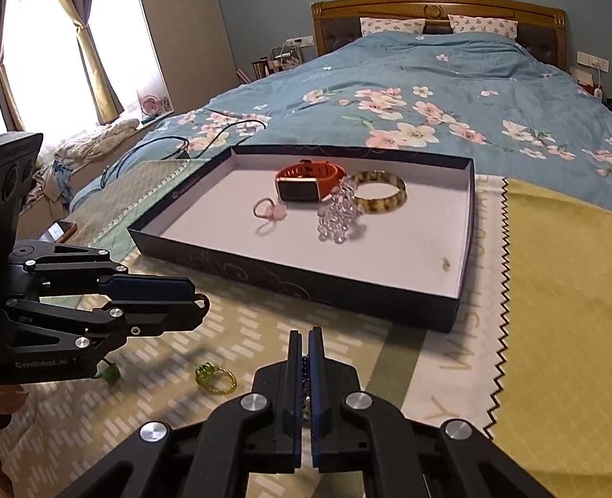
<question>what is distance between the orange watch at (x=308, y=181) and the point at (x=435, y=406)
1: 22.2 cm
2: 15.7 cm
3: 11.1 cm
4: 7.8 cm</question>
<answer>1</answer>
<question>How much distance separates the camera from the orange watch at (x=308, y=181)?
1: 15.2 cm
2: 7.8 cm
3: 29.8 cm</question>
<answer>3</answer>
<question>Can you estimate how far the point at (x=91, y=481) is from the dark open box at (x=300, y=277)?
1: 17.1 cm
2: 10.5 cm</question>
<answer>1</answer>
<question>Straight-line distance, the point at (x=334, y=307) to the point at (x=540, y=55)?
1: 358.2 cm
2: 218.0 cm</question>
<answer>2</answer>
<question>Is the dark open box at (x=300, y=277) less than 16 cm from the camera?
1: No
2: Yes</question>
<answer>1</answer>
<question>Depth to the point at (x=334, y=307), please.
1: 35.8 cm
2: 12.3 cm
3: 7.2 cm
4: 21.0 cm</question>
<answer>4</answer>
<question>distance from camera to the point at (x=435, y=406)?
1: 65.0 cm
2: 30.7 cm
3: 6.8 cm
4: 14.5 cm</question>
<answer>4</answer>
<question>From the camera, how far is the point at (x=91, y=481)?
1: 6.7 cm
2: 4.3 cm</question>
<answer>2</answer>
